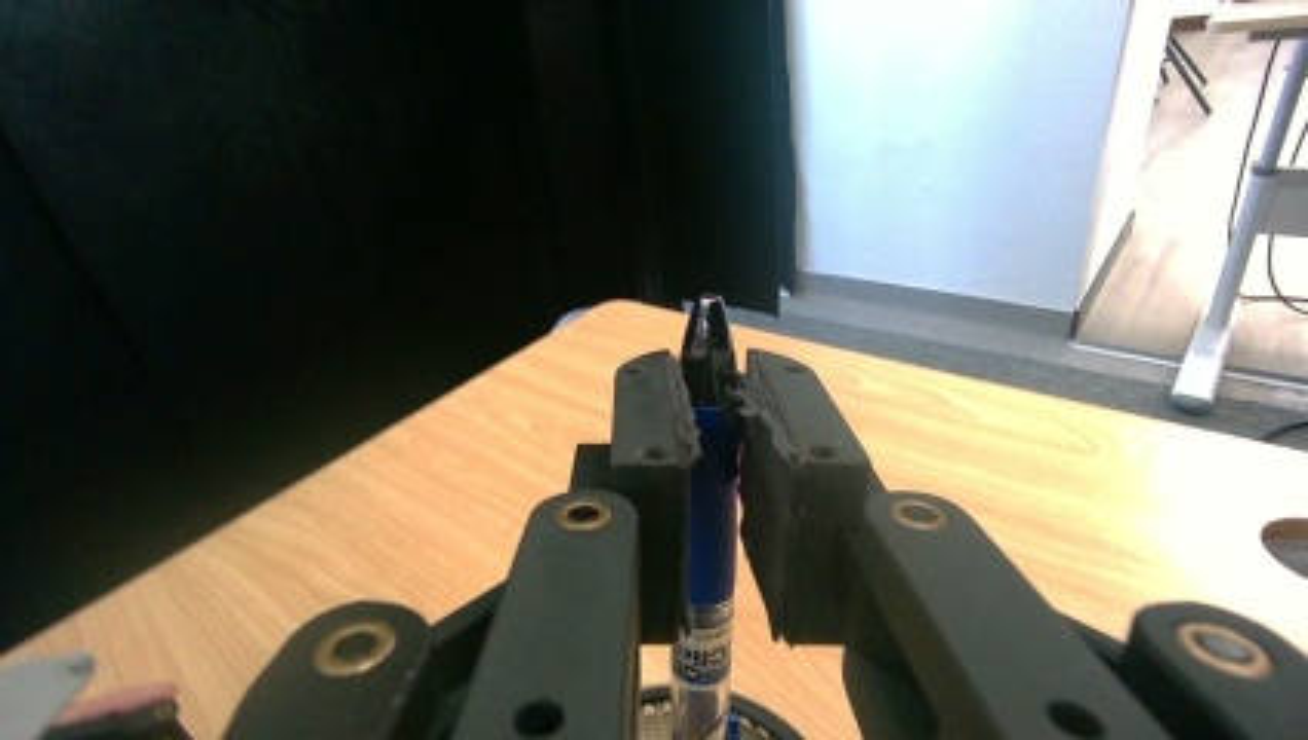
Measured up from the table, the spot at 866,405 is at 0 centimeters.
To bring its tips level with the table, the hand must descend 21 centimeters.
